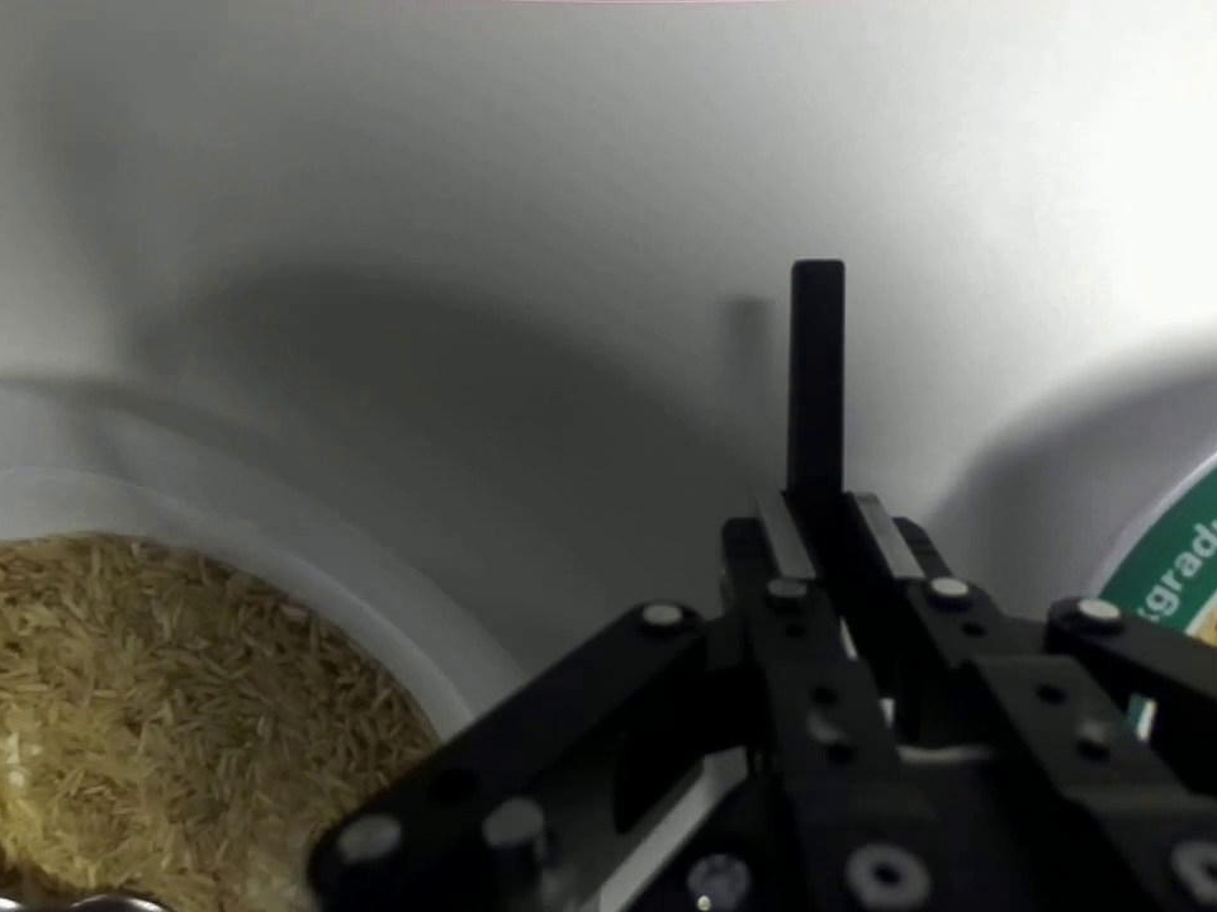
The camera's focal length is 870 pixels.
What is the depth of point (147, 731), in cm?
20.6
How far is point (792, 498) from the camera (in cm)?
16.6
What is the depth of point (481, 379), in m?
0.203
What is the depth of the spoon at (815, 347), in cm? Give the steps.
Actual span ≈ 4.6 cm
Edge pixels: (814, 502), (817, 260)
Span in pixels = √((817 − 814)² + (502 − 260)²) = 242 px
Distance from the camera = focal length × actual span / span in pixels = 870 × 4.6 / 242 = 16.5 cm
